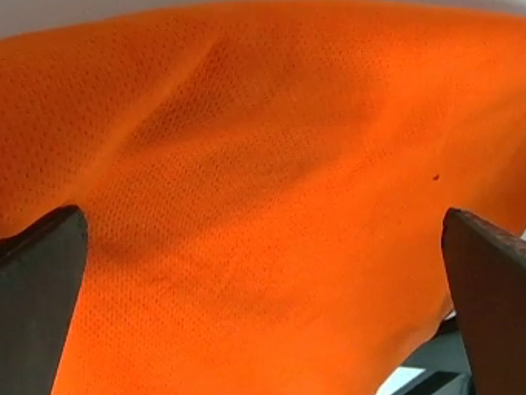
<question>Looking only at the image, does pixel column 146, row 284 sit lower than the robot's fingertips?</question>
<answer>yes</answer>
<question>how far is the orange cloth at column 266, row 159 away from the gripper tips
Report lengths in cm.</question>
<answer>1.7cm</answer>
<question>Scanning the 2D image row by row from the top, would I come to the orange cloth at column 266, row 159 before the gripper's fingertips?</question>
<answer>yes</answer>
